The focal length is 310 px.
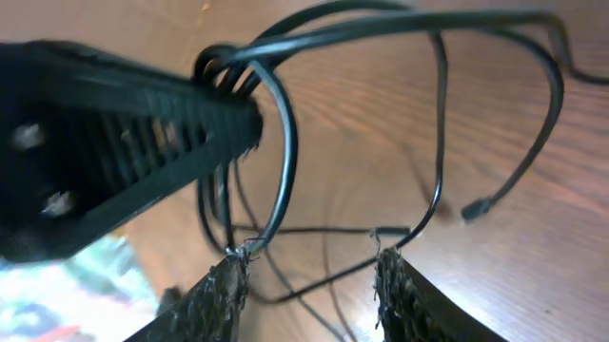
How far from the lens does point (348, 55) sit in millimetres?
425

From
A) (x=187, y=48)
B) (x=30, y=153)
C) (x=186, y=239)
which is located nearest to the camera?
(x=30, y=153)

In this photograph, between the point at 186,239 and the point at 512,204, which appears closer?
the point at 512,204

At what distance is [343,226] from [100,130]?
31.1 centimetres

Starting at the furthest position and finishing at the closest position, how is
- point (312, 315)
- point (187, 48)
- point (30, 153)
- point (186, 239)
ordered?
point (187, 48)
point (186, 239)
point (312, 315)
point (30, 153)

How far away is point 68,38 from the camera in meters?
0.649

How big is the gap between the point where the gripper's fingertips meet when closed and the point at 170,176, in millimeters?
54

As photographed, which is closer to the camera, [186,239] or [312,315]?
[312,315]

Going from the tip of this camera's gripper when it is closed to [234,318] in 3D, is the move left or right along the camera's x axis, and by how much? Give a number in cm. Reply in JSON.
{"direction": "left", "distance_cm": 1.9}

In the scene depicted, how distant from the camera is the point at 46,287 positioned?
2.457 ft

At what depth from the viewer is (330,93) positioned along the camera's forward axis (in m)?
0.432

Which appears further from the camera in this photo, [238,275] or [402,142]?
[402,142]

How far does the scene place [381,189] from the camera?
1.142ft

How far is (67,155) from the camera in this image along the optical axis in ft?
0.297

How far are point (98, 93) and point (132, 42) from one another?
779mm

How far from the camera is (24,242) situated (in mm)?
87

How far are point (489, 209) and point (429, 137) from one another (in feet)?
0.302

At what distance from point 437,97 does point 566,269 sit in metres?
0.188

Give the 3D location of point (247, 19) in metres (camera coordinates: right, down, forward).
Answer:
(-0.112, -0.313, 0.639)

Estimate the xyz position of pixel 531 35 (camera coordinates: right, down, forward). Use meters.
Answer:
(0.209, -0.122, 0.278)

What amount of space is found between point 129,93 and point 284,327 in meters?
0.385

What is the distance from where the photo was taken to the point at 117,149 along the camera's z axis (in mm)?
95

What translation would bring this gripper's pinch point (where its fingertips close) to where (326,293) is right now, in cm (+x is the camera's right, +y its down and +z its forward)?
(3.0, 11.2, 27.2)

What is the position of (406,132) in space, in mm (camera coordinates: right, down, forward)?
(116, -41, 341)

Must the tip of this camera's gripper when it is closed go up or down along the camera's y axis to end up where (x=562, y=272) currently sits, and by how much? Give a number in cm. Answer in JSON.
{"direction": "down", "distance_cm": 4.3}

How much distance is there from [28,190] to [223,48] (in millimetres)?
69

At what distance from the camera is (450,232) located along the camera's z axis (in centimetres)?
28.9
